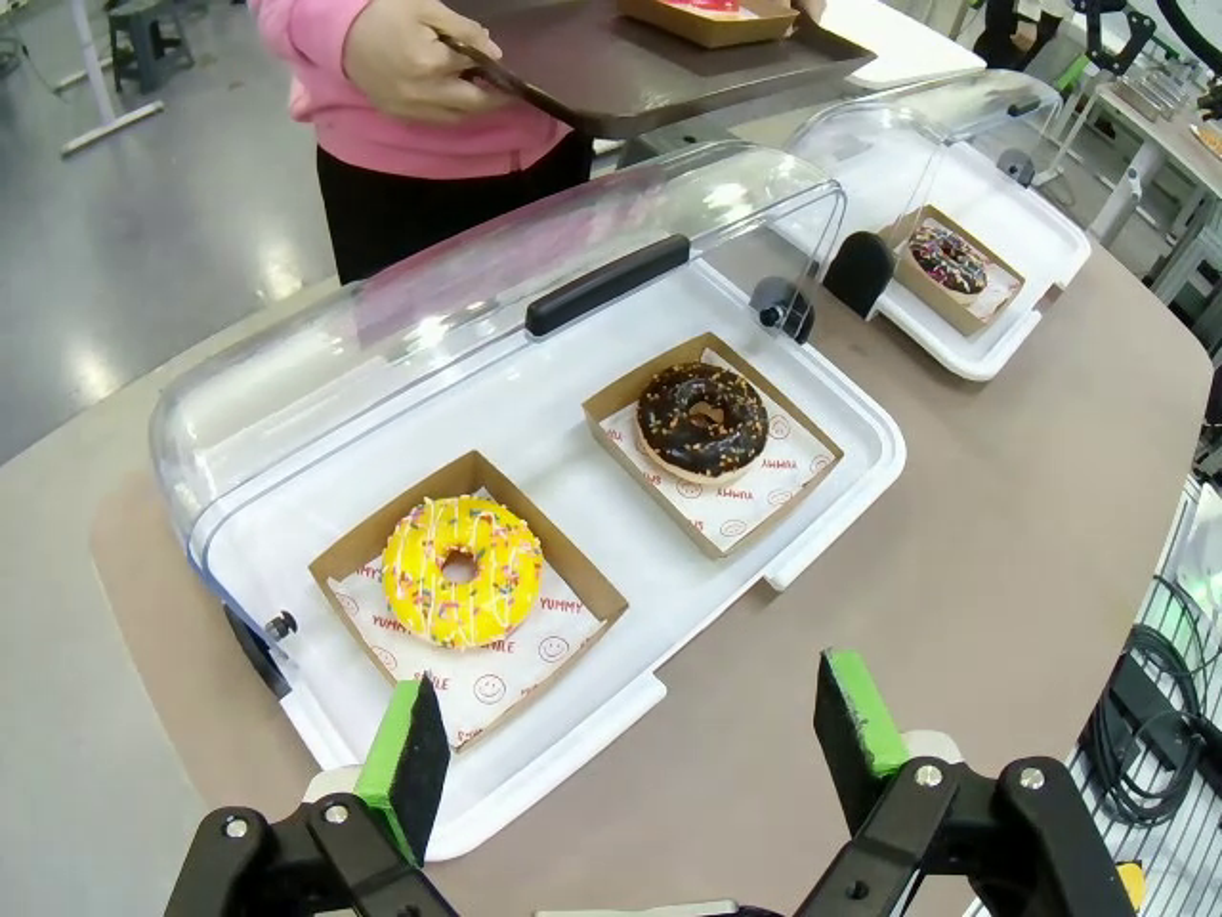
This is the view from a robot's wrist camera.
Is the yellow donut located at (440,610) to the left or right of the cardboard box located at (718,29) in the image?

Left.

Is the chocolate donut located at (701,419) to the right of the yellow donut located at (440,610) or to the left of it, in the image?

Right.

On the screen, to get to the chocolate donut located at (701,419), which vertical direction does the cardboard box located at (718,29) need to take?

Down.

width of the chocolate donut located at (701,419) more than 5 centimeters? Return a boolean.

True

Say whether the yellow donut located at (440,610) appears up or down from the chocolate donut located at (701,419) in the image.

Down.

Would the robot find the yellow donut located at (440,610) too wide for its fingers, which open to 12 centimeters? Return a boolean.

False

